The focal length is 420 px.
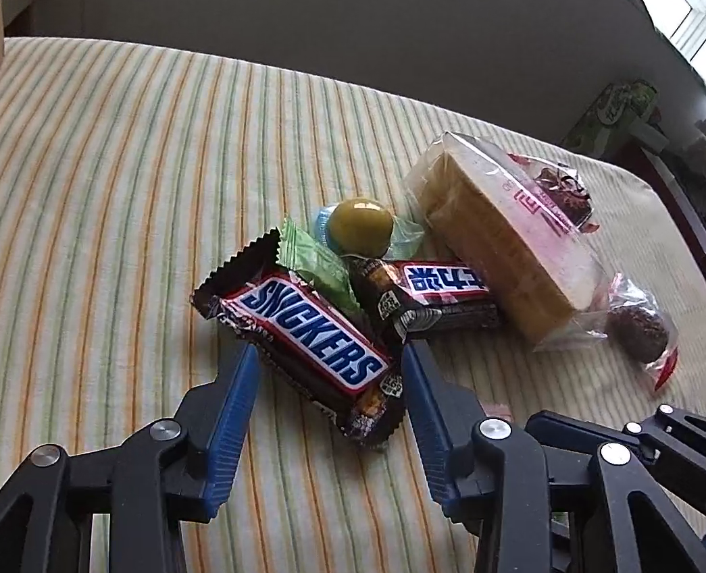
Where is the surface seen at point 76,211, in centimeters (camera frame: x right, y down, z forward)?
(-10.8, -2.7, 13.5)

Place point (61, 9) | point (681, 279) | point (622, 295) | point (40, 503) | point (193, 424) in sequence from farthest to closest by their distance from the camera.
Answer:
point (61, 9) → point (681, 279) → point (622, 295) → point (193, 424) → point (40, 503)

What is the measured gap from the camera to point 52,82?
158 mm

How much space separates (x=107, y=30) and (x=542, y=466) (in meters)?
0.712

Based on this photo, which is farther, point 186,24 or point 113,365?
point 186,24

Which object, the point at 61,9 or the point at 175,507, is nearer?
the point at 175,507

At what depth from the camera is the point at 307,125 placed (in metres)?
0.214

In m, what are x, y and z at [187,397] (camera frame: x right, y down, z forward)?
(-0.039, 0.028, 0.092)

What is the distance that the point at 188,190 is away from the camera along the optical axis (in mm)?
162

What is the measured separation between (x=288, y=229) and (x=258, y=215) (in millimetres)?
26

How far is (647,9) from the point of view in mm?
538

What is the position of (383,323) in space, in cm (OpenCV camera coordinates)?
(1.1, 1.3, 14.7)

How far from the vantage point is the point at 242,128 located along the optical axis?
19.3cm

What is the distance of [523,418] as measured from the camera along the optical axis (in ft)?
0.561

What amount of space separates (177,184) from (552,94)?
841 mm

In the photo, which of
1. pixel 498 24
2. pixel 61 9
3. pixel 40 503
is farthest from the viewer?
pixel 498 24

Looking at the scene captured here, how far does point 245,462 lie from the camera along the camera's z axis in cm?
12.0

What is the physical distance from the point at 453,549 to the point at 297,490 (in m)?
0.063

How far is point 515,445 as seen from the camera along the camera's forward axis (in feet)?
0.247

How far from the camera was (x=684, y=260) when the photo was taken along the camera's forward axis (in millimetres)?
347

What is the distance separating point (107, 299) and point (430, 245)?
146 millimetres

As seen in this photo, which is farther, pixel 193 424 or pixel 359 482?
pixel 359 482

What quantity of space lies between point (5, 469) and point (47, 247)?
3.23 inches
